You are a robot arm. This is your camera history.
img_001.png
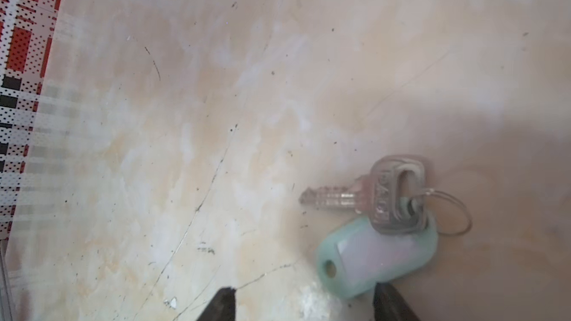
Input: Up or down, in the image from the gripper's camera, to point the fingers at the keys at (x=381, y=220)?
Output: Up.
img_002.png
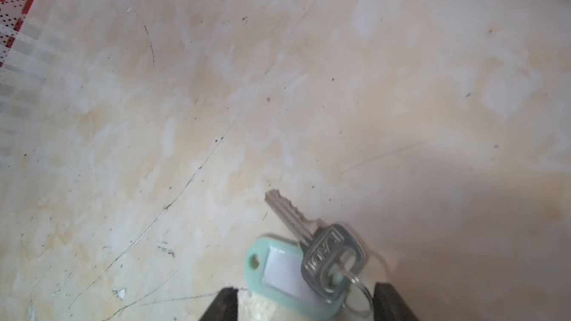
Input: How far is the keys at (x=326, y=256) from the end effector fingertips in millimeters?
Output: 20 millimeters.
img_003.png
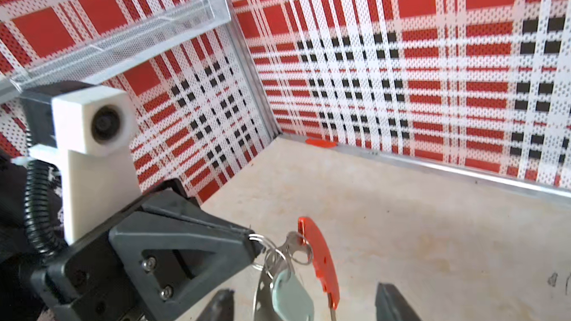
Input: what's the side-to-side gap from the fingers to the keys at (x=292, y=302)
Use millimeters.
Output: Left: 5 millimeters.
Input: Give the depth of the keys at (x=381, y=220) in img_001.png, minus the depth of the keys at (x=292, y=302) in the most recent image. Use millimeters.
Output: -59 millimeters.
